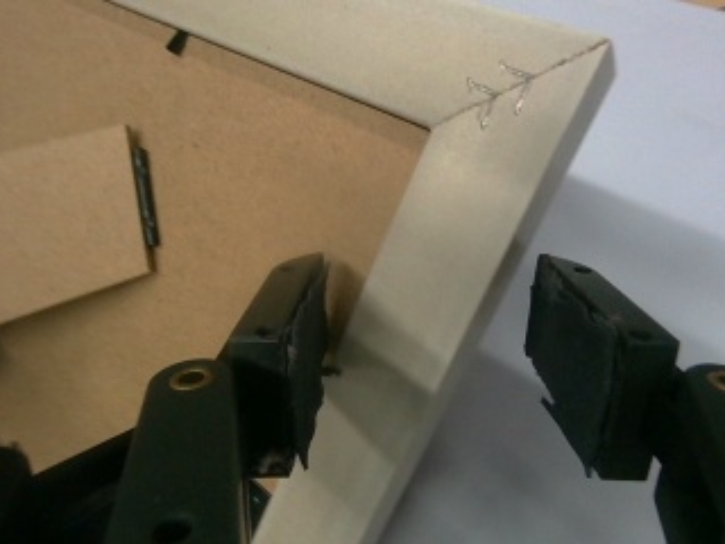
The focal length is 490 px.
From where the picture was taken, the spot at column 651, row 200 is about 18.3 cm away.
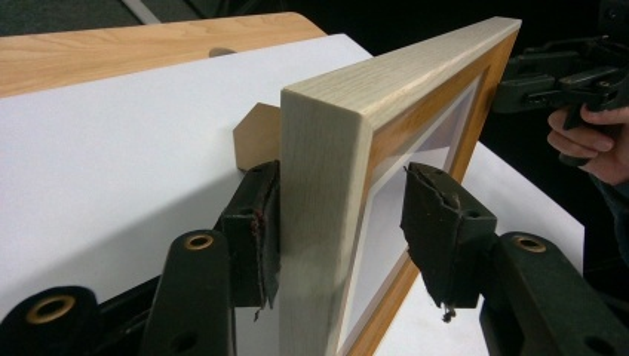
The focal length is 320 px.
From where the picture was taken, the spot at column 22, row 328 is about 4.9 cm away.
